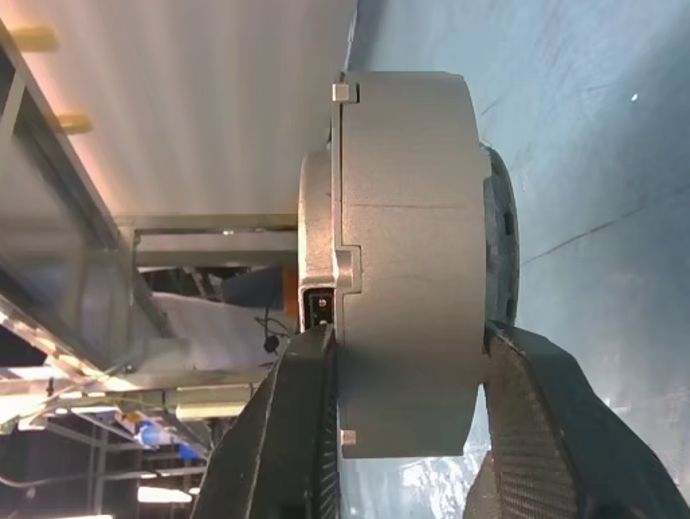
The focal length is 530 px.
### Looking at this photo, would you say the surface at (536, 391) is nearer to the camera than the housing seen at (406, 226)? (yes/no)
Yes

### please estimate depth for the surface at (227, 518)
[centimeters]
~6.0 cm

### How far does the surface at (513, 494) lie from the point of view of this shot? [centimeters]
~7.8 cm

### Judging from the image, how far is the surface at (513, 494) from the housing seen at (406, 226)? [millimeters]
~46 mm

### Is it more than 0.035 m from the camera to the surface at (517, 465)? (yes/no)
Yes

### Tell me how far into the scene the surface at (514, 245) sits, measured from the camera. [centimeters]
~10.6 cm

